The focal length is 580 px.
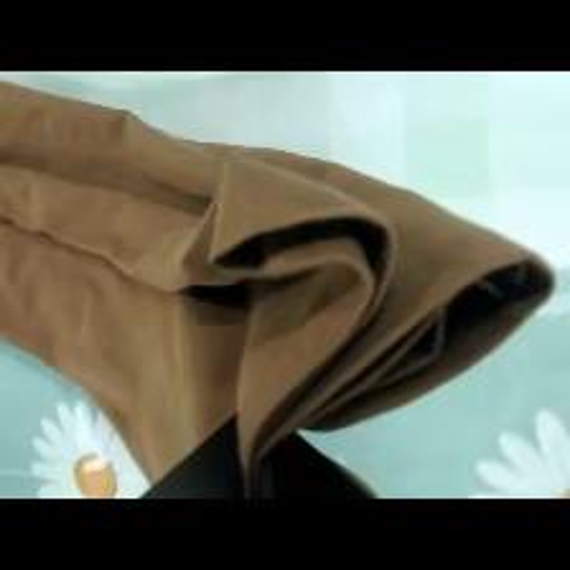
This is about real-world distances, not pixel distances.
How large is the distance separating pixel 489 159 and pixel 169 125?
182mm

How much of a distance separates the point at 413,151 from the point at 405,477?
0.584 feet

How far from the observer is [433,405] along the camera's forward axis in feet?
1.03

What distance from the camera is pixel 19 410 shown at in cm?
40.7

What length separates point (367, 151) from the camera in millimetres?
305

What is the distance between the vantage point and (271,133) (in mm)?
325

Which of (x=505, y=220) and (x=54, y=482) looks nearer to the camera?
(x=505, y=220)

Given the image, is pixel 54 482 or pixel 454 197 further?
pixel 54 482

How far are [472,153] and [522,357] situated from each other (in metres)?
0.10

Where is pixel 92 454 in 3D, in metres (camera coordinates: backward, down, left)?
(-0.388, 0.092, 0.103)

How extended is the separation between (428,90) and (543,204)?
78 mm

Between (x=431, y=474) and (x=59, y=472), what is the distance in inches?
9.62

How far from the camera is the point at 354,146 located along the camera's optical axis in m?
0.31

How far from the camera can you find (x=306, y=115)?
315mm

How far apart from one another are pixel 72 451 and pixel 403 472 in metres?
0.22

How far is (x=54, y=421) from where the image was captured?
1.303 feet

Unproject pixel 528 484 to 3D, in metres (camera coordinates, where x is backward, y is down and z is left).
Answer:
(-0.305, 0.088, -0.146)

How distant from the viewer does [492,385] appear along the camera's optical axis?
302mm

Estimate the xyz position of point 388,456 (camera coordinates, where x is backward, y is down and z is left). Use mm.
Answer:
(-332, 80, -80)

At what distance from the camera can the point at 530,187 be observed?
0.28m

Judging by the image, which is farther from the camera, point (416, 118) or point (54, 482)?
point (54, 482)
